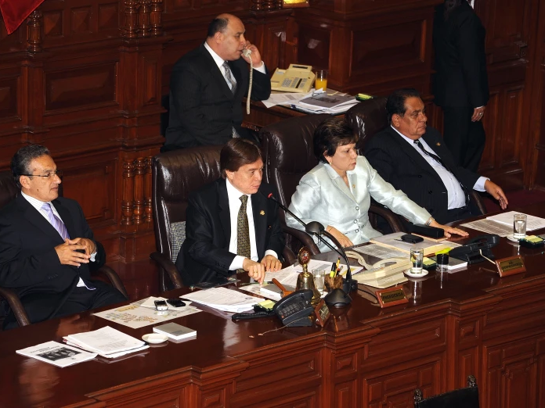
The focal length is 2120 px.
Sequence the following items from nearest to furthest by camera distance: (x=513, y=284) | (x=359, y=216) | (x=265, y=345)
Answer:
1. (x=265, y=345)
2. (x=513, y=284)
3. (x=359, y=216)

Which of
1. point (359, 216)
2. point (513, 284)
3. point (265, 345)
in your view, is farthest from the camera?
point (359, 216)

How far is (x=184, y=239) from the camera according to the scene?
10084 millimetres

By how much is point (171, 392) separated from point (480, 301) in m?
1.91

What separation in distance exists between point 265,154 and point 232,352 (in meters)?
3.82

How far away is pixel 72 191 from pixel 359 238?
2.42 m

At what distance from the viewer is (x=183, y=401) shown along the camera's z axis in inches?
281

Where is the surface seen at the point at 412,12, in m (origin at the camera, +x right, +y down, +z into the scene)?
(0.98, -1.34, 14.78)

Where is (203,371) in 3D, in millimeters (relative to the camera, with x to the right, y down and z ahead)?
(-229, 561, 7070)

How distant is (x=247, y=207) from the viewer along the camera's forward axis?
9.91 metres

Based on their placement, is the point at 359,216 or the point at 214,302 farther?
the point at 359,216

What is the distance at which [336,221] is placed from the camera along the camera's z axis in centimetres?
1074

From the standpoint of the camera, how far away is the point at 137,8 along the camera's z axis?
12.5 meters

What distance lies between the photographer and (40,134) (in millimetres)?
12050

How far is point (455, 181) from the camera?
12191mm

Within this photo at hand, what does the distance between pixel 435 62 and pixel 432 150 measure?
3033 mm

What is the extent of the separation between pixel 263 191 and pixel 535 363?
5.30 feet

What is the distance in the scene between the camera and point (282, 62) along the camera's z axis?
48.6ft

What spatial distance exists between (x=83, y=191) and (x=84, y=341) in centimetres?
537

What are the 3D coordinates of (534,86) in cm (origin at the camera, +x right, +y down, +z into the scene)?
(203, -91, 1645)

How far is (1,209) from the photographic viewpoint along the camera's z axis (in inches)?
362

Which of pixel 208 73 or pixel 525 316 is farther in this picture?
pixel 208 73
